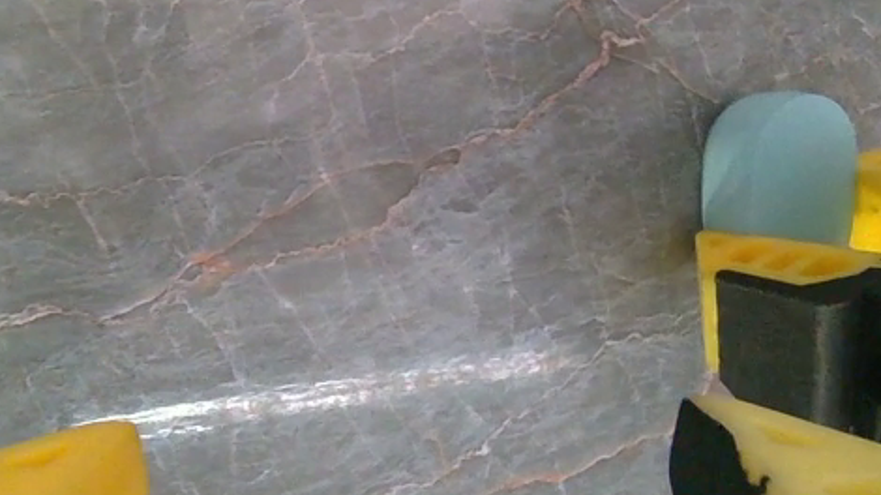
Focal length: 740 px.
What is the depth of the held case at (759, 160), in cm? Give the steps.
Actual size ~ 4.3 cm
Edge pixels: (704, 155), (855, 171)
Size in the image = sqrt((855 - 704)**2 + (171 - 155)**2) = 152 px
Depth = focal length * actual size / size in the image = 740 * 4.3 / 152 = 20.9 cm
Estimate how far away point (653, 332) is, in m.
0.23
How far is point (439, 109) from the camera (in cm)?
19.3
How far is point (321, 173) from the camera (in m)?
0.18
